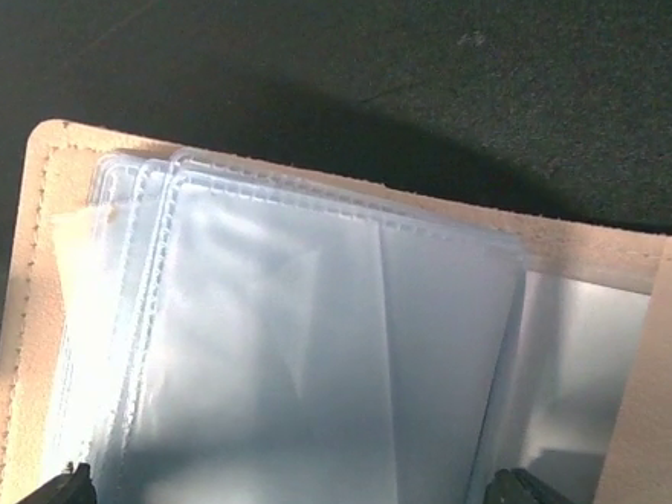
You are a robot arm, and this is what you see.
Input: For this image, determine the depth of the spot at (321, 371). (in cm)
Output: 8.9 cm
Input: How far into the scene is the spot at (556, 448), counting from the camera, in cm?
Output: 9.5 cm
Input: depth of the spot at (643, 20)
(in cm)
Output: 9.8 cm
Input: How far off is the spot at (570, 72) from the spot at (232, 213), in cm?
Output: 5.9 cm
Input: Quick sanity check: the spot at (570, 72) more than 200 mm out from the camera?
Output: no
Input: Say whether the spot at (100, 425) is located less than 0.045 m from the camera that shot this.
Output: no
